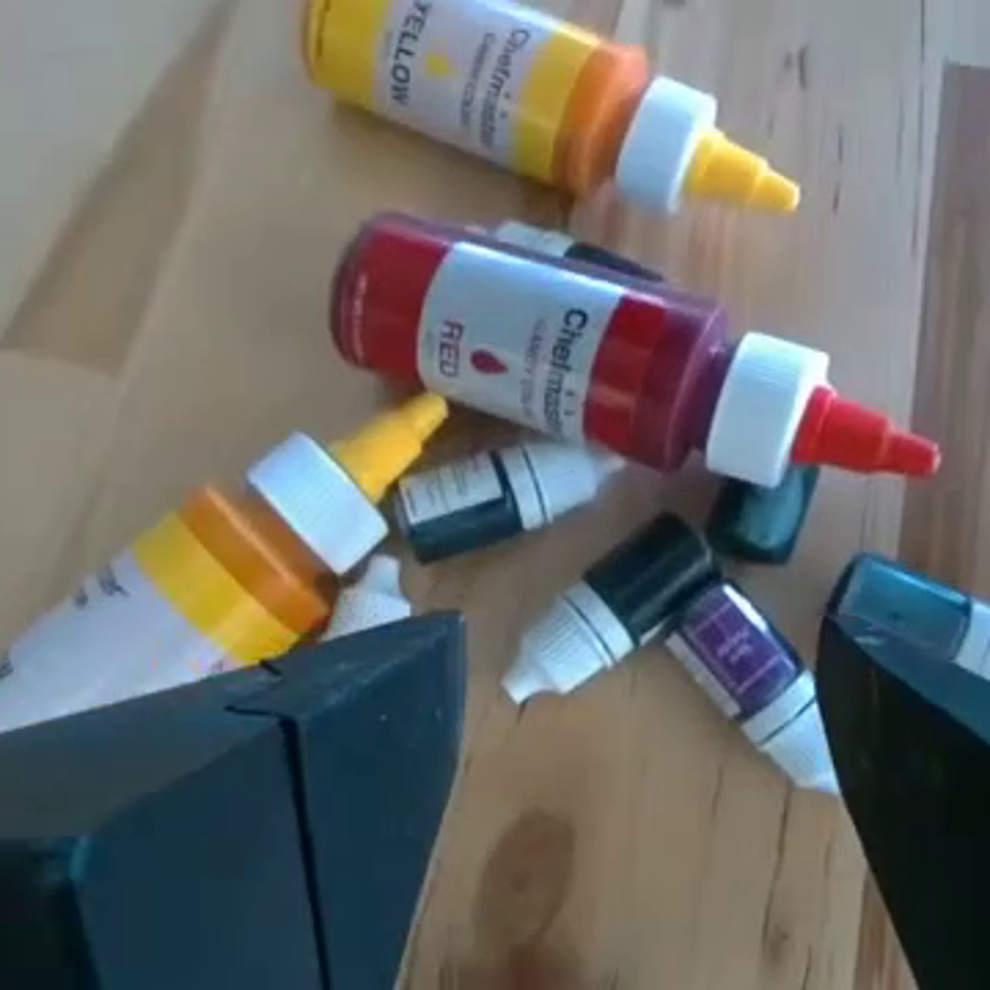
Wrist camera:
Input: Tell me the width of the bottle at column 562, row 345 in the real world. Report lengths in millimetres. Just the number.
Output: 31
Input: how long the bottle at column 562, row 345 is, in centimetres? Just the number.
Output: 12.0
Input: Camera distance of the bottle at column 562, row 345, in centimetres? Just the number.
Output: 16.6
